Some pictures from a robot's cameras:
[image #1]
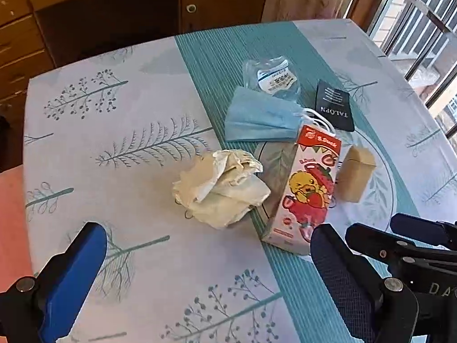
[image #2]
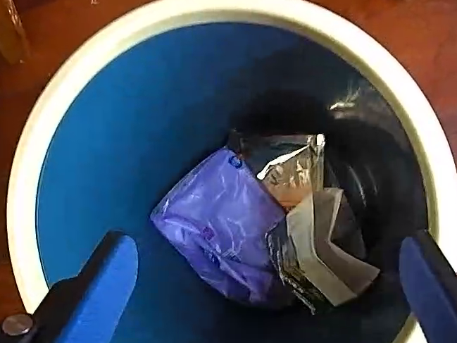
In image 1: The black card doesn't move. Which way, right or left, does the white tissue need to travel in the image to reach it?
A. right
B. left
A. right

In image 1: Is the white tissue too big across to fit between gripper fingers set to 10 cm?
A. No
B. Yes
A. No

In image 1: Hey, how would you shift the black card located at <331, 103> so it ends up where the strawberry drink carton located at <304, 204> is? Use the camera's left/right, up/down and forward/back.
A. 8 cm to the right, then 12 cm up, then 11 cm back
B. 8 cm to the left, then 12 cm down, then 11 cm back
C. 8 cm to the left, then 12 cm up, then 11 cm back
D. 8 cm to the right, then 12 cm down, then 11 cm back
B. 8 cm to the left, then 12 cm down, then 11 cm back

